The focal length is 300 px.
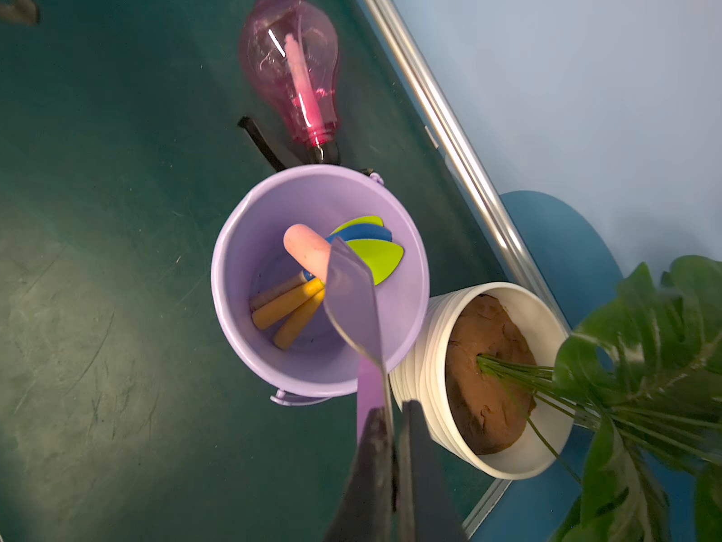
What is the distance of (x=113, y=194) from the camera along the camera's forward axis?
415 mm

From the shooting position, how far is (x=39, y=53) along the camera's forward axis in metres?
0.421

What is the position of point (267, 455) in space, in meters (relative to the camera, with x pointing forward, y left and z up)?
(0.410, 0.121, -0.222)

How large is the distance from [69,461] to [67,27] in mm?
529

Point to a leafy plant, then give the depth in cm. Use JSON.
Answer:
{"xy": [674, 338], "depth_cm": 24.4}

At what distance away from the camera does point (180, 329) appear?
0.408m

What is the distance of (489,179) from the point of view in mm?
535

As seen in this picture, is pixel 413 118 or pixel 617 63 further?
pixel 413 118

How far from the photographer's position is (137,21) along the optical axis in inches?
18.57

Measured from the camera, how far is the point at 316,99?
16.99 inches

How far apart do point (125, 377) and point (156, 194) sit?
22.2 centimetres

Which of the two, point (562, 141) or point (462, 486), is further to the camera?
point (462, 486)

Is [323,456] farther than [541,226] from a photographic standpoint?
No

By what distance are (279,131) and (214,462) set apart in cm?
45.7

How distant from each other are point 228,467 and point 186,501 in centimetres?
5.0

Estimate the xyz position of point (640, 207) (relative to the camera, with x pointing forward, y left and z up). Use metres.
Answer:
(0.368, -0.358, 0.075)

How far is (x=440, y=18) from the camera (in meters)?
0.496

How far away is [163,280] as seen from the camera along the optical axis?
1.356 feet
